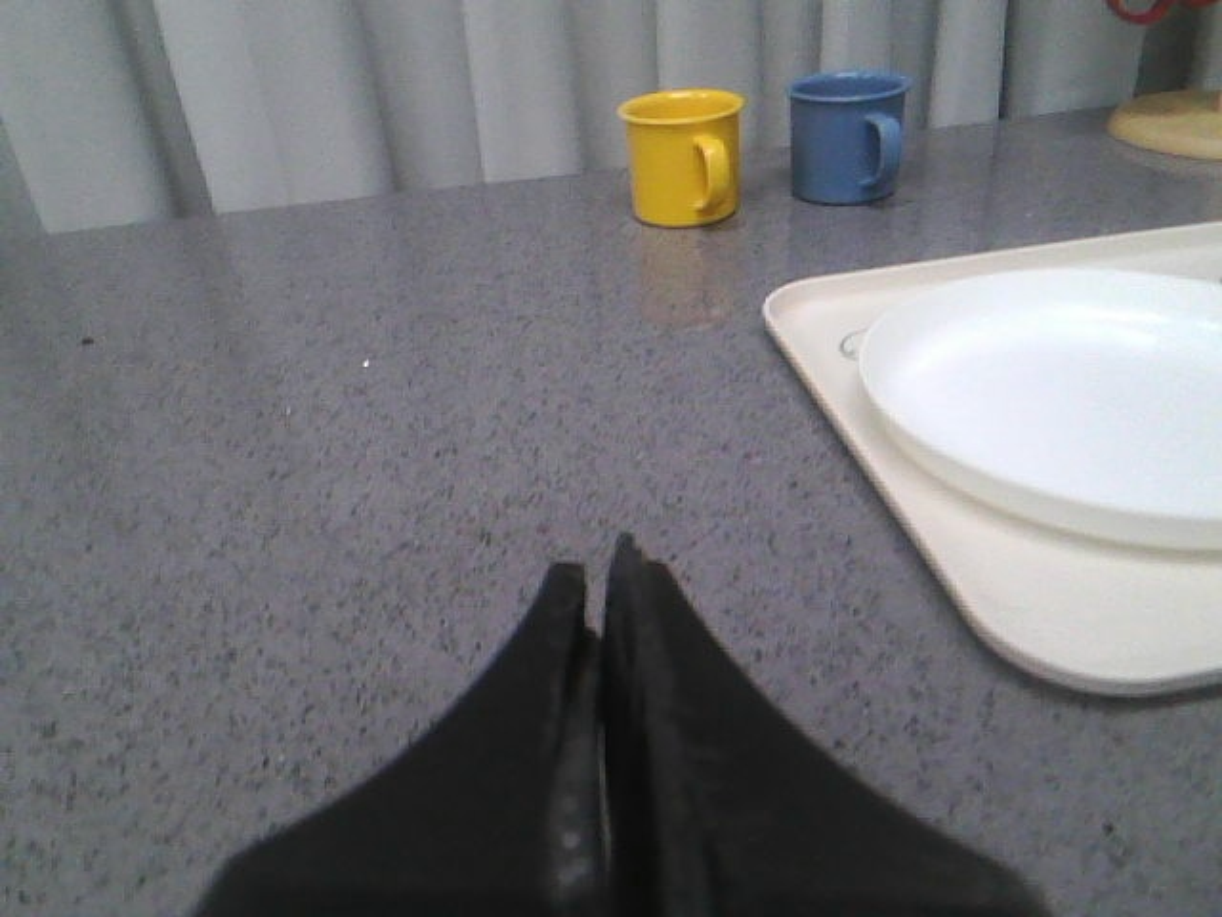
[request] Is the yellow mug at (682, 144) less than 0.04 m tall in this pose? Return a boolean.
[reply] false
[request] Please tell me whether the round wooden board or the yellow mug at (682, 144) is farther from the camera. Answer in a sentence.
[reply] The round wooden board lies farther out.
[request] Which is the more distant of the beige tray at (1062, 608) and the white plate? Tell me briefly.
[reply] The white plate, I'd say.
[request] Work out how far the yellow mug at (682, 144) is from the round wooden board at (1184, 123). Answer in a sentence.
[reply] My estimate is 0.372 m.
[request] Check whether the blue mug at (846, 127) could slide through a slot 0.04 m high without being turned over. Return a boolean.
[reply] false
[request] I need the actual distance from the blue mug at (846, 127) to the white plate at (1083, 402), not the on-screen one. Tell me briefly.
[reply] Just about 0.269 m.
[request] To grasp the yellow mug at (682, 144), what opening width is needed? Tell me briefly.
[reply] Maybe 0.066 m.
